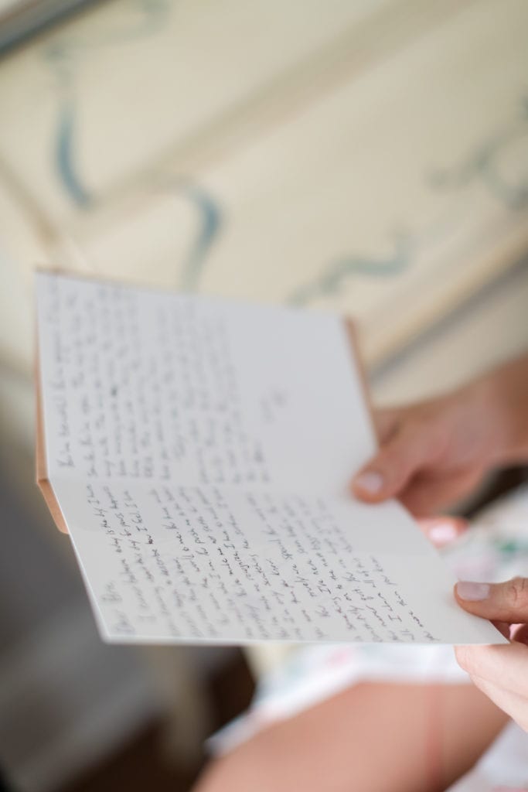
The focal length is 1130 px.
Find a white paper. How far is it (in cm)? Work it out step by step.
Pixel: (224, 476)
Endpoints: (37, 302), (499, 640)
Apparent span = sqrt((499 - 37)**2 + (640 - 302)**2) = 572 px
Actual span ~ 25.5 cm
Distance = focal length * actual span / apparent span = 1130 * 25.5 / 572 = 50.4 cm
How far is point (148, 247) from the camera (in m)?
0.647
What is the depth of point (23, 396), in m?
0.727
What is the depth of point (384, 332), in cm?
73.8
